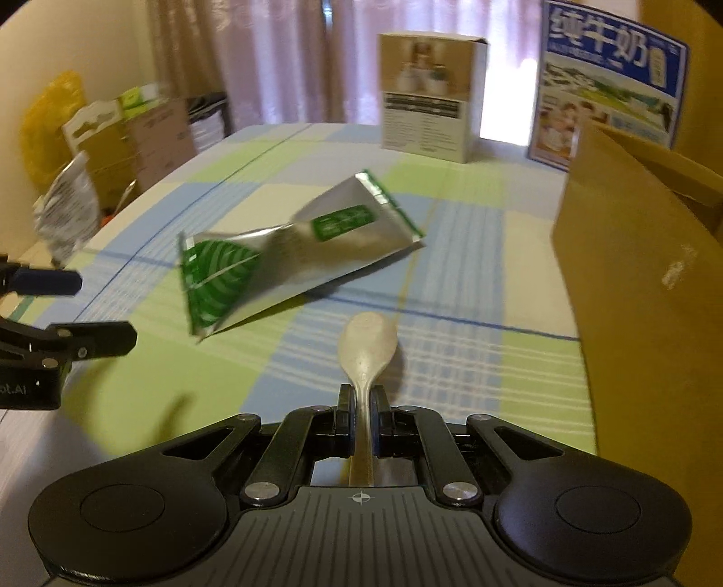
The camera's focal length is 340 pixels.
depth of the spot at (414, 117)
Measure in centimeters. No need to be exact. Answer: 41 cm
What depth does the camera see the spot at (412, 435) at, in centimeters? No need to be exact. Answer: 9 cm
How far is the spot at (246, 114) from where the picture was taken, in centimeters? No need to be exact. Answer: 134 cm
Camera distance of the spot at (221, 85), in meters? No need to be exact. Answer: 1.26 m
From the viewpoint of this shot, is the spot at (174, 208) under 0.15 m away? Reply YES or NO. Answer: NO
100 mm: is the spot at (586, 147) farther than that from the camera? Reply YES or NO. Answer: YES
